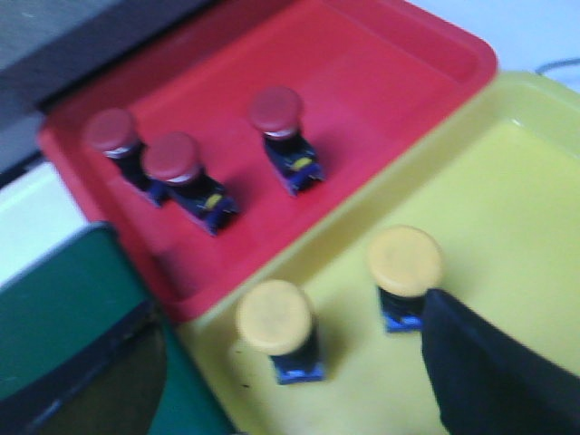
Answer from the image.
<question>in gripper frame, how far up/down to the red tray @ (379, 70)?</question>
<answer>up by 4.5 centimetres</answer>
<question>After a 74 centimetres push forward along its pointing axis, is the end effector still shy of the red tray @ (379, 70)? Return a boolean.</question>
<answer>false</answer>
